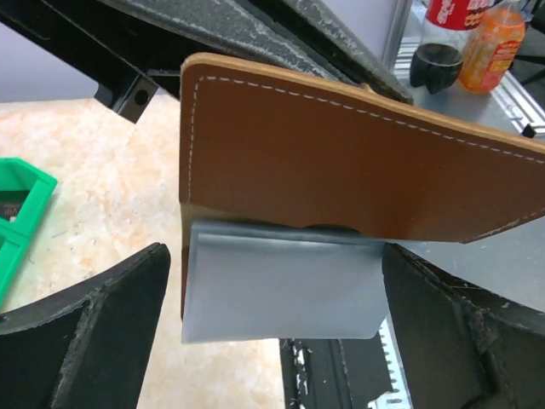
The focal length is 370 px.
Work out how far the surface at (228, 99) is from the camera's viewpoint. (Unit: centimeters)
The camera is 7.7 centimeters from the surface at (228, 99).
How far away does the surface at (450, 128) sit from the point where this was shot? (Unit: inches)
It's 3.2 inches away.
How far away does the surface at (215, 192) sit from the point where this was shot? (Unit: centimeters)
Its depth is about 10.7 centimeters.
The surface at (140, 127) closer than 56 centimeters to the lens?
No.
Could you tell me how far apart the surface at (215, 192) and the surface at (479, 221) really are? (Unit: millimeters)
~83 millimeters
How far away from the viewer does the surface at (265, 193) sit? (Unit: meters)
Depth: 0.107 meters.
